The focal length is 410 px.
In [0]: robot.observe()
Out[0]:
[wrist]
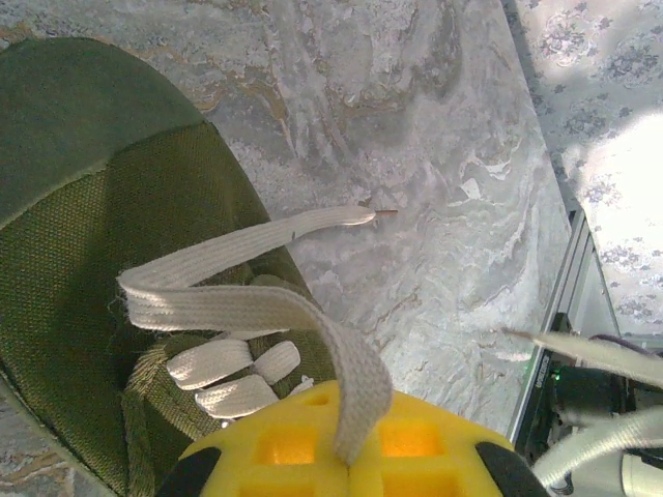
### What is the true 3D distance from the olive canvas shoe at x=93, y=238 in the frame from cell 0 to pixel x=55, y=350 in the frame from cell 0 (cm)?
3.1

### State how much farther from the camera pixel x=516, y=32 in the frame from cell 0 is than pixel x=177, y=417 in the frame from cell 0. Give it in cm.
41.8

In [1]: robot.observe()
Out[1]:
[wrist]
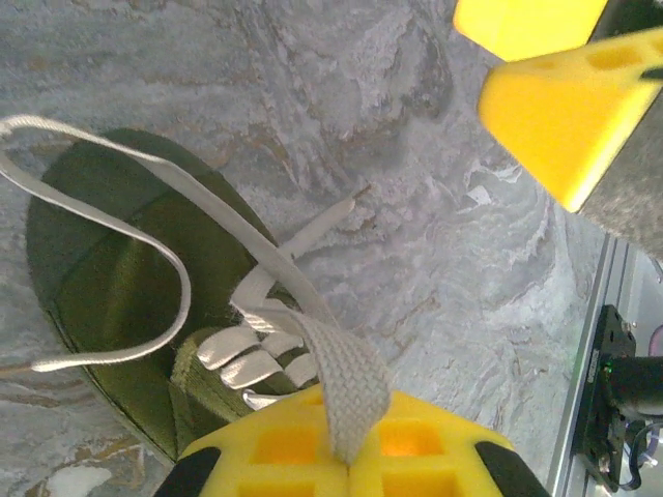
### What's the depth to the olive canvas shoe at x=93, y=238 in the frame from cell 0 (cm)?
11.5

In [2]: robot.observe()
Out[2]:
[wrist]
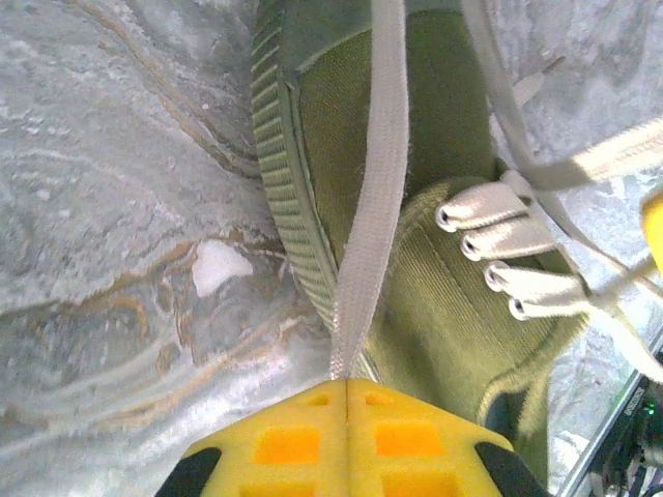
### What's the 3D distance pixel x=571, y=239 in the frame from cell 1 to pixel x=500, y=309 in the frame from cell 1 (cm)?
19.1

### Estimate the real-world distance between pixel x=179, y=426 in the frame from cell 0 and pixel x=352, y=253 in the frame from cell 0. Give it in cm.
14.7

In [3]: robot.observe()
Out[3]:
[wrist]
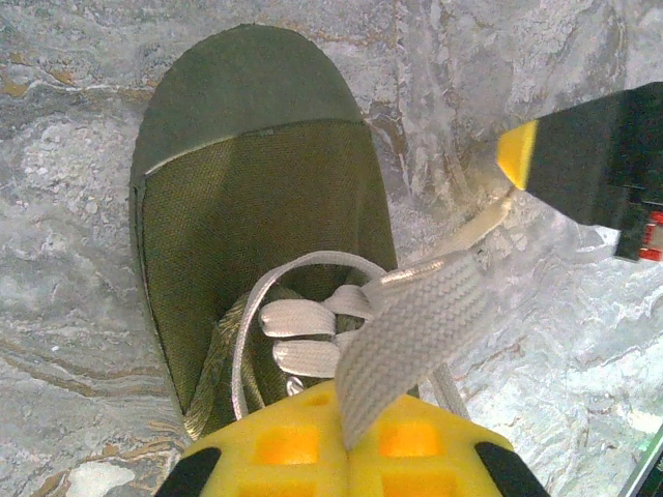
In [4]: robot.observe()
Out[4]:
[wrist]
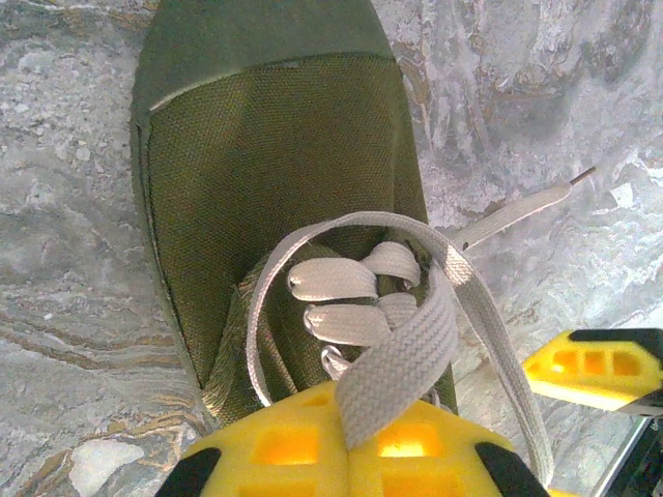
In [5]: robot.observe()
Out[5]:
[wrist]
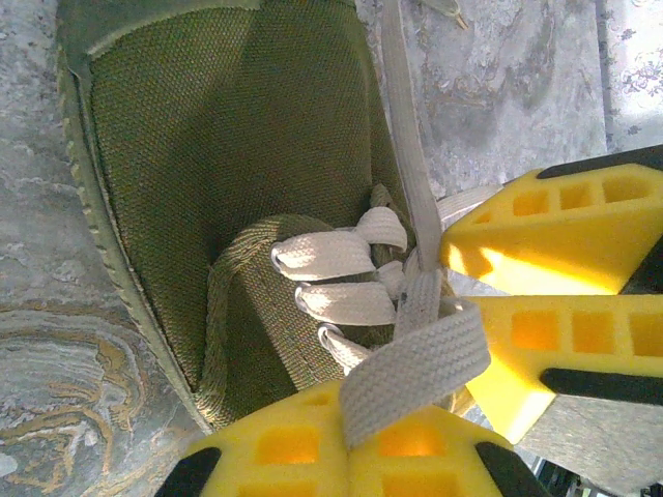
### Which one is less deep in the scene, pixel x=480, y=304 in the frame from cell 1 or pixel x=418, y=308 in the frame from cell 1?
pixel x=418, y=308 in the frame from cell 1

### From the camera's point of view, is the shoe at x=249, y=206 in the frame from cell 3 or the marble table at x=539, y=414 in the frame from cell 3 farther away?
marble table

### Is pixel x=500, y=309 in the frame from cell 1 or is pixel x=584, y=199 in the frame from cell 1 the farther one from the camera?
pixel x=500, y=309 in the frame from cell 1

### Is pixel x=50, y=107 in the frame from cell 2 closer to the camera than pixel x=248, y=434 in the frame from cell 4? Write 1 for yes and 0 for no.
0

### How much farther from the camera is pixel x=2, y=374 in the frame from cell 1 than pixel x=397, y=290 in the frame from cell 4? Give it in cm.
4.4

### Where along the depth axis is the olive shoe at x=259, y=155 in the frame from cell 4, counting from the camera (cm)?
12.1

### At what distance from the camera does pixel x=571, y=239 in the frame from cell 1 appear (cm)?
48.3

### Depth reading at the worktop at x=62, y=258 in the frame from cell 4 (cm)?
12.5

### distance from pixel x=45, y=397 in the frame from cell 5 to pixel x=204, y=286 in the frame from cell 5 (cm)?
5.4

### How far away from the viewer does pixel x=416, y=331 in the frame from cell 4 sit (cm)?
7.0

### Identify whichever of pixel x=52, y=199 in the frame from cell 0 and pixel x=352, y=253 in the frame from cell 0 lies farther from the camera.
pixel x=352, y=253 in the frame from cell 0

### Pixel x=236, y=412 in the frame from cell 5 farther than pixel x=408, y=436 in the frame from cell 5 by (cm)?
3.4

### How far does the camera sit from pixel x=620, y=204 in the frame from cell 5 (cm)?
10.7

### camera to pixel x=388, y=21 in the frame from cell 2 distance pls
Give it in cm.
10.4

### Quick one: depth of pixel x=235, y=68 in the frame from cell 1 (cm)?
25.8

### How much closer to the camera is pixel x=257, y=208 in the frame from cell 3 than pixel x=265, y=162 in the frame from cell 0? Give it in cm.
7.4

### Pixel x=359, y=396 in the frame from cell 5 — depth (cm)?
6.2

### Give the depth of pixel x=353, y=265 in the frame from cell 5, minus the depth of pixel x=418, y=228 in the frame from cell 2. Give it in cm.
-2.9

